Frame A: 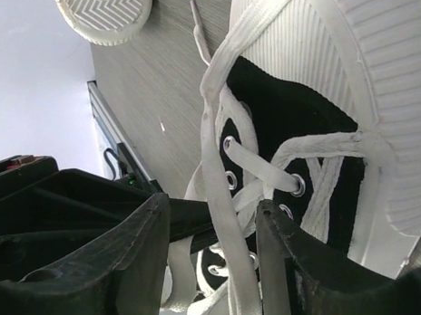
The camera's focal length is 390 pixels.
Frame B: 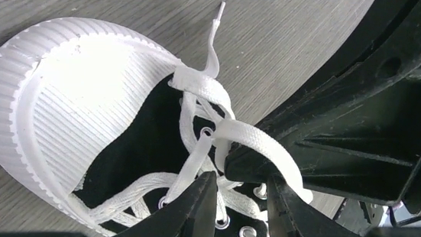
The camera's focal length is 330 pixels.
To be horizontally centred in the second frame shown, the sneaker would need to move right.
